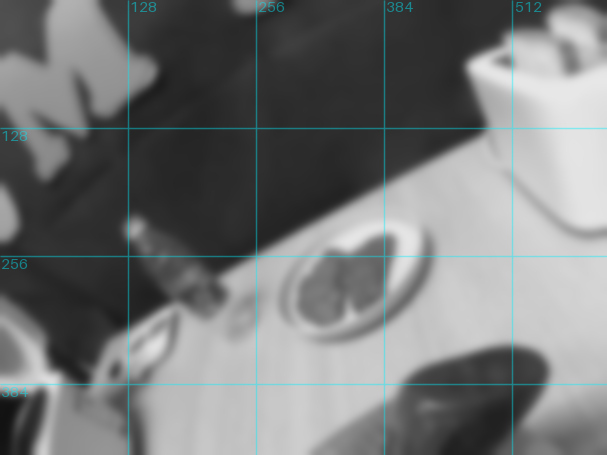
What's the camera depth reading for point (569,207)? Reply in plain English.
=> I'd estimate 26.8 centimeters.
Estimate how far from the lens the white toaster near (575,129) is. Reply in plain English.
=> The camera is 21.9 centimeters from the white toaster near (575,129).
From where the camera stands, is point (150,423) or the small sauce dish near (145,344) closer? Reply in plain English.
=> Should be point (150,423).
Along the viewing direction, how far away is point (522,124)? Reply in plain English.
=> Its depth is about 28.4 centimeters.
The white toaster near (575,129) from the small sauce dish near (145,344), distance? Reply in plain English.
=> Somewhere around 76.1 centimeters.
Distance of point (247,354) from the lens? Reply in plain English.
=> About 47.3 centimeters from the camera.
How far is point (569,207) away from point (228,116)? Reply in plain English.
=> Just about 52.4 centimeters.
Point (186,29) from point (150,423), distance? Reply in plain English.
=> That's roughly 66.5 centimeters.
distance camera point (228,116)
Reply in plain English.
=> It's 61.2 centimeters away.
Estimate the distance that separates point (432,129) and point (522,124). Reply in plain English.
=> roughly 33.6 centimeters
